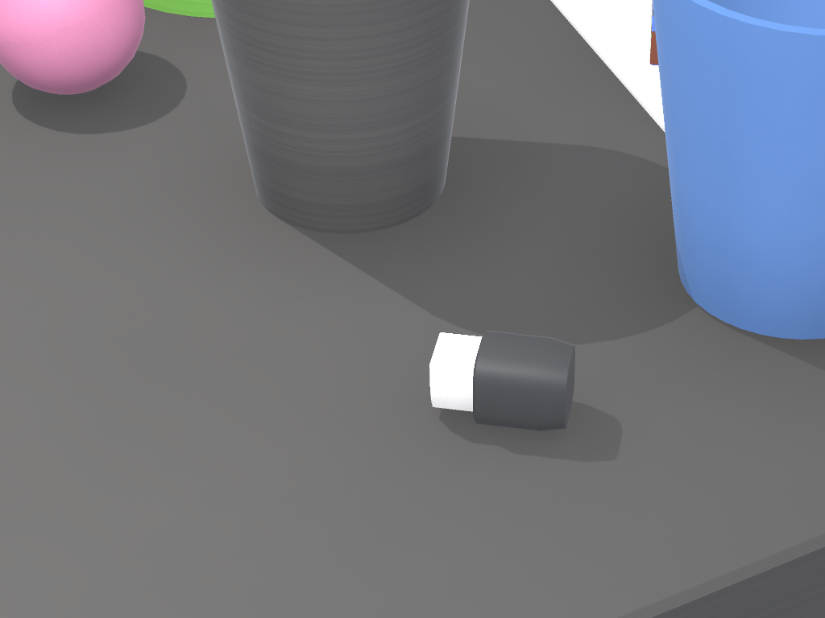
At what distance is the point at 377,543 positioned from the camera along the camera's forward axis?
45.9cm

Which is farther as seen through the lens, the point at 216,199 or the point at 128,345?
the point at 216,199

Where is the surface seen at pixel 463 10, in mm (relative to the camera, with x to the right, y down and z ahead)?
(14, -80, 536)

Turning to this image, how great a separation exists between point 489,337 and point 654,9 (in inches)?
3.54

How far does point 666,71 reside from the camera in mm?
490

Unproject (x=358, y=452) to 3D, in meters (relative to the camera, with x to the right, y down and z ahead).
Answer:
(-0.013, 0.035, 0.484)

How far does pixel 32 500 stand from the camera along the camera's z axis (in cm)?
47.3

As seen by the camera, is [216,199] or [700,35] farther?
[216,199]

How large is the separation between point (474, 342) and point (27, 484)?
0.371ft

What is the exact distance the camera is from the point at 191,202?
0.574 m

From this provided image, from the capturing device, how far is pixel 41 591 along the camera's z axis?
44.9 cm

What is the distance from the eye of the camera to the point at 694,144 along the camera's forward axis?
0.491 meters

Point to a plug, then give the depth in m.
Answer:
(504, 379), 0.478 m

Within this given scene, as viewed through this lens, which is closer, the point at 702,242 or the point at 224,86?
the point at 702,242

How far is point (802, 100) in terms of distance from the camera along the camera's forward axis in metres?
0.461

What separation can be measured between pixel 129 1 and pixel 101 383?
0.147 m

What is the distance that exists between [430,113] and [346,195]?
0.033m

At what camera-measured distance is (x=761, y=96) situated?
0.464m
